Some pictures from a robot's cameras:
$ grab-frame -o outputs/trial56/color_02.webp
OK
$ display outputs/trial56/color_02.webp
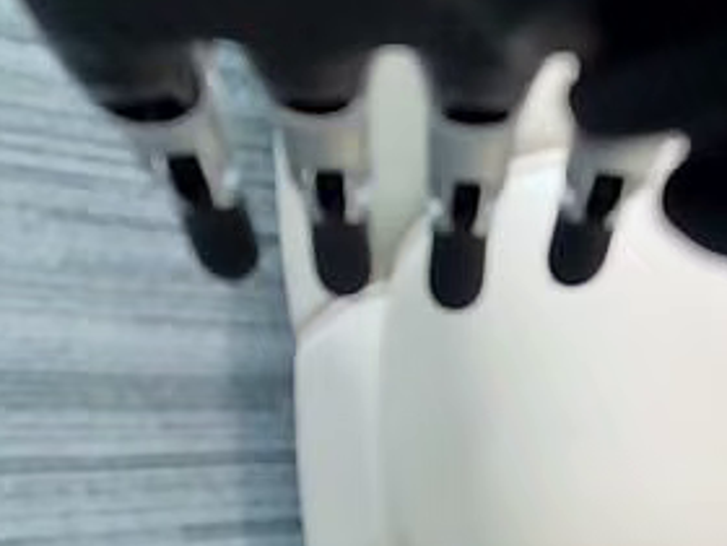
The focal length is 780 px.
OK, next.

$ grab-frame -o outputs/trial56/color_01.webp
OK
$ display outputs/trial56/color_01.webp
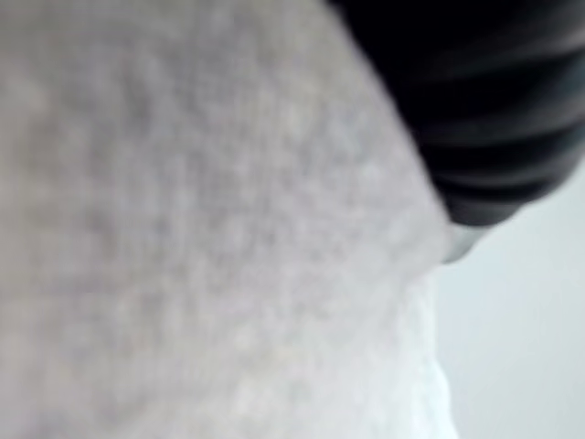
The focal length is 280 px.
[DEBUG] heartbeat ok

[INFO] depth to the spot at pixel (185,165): 2.5 in
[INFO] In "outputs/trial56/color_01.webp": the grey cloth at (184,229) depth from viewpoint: 3.5 in
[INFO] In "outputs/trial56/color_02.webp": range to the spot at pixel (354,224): 5.6 in
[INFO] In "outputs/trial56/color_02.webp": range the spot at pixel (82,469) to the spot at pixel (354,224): 19.6 in
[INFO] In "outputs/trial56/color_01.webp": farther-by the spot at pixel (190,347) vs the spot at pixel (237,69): 1.1 in
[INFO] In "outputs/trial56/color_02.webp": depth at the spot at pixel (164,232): 25.9 in
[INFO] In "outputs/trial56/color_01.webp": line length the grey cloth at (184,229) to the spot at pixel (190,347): 1.6 in
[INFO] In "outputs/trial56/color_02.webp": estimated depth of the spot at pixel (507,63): 3.4 in
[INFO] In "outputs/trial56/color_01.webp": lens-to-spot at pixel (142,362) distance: 3.3 in
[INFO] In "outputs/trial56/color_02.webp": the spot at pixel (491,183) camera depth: 5.7 in
